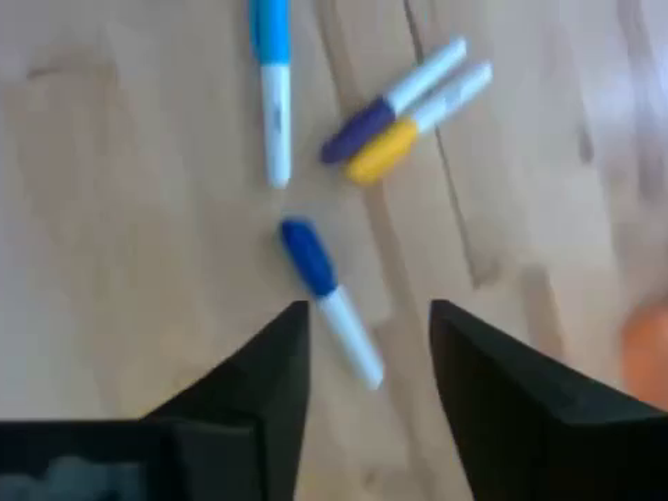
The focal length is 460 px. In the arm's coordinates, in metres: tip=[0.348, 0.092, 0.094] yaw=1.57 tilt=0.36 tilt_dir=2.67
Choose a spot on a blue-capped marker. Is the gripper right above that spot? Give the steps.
Blue-capped marker: pixel (302, 244)
Where the gripper would land: (321, 283)
Offset right in the image: about -0.009 m
Offset up in the image: about 0.018 m
Image right, in the arm's axes = (cos(yaw), sin(yaw)) = (cos(1.57), sin(1.57)) = (0.001, 1.000)
Image up, in the arm's axes = (-sin(yaw), cos(yaw)) = (-1.000, 0.001)
Move = offset right * image right + offset up * image up = -0.009 * (0.001, 1.000) + 0.018 * (-1.000, 0.001) = (-0.018, -0.009) m
Goal = tip + move = (0.348, 0.092) + (-0.018, -0.009) = (0.330, 0.083) m
Distance to move = sqrt((-0.018)^2 + (-0.009)^2) = 0.02012 m
Lined up (within 0.02 m)? 0.02012 >= 0.02, so no
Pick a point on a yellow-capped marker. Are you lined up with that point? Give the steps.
Yellow-capped marker: pixel (380, 155)
Where the gripper would land: (321, 283)
Offset right in the image: about 0.026 m
Offset up in the image: about 0.058 m
Image right, in the arm's axes = (cos(yaw), sin(yaw)) = (cos(1.57), sin(1.57)) = (0.001, 1.000)
Image up, in the arm's axes = (-sin(yaw), cos(yaw)) = (-1.000, 0.001)
Move = offset right * image right + offset up * image up = 0.026 * (0.001, 1.000) + 0.058 * (-1.000, 0.001) = (-0.058, 0.026) m
Goal = tip + move = (0.348, 0.092) + (-0.058, 0.026) = (0.290, 0.118) m
Distance to move = sqrt((-0.058)^2 + 0.026^2) = 0.064 m
Lined up (within 0.02 m)? 0.064 >= 0.02, so no
